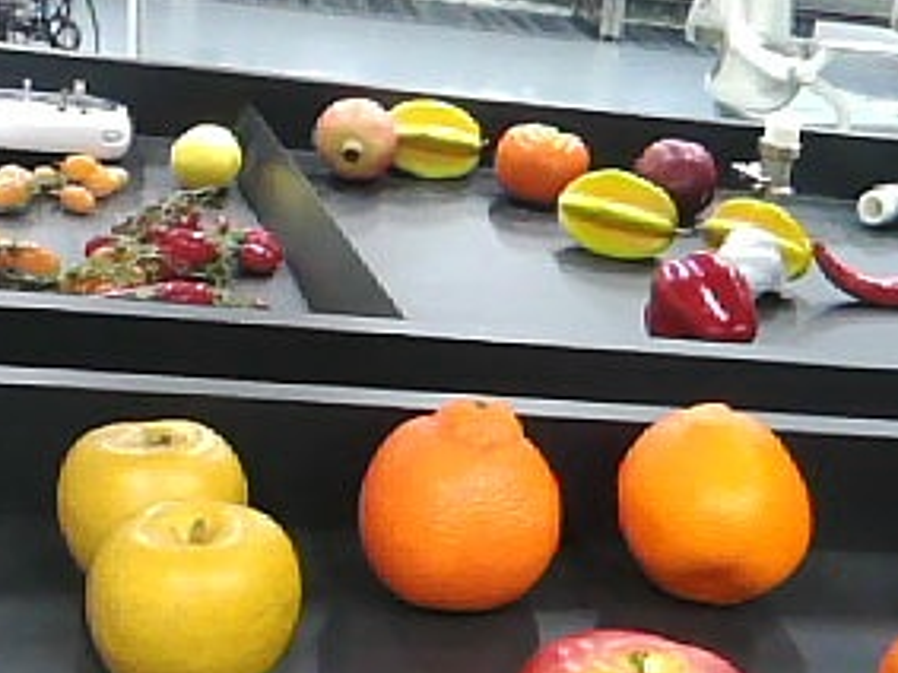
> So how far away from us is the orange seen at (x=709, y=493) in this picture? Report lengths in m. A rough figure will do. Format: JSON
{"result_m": 0.73}
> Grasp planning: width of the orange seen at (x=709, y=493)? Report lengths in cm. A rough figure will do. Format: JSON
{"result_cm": 9}
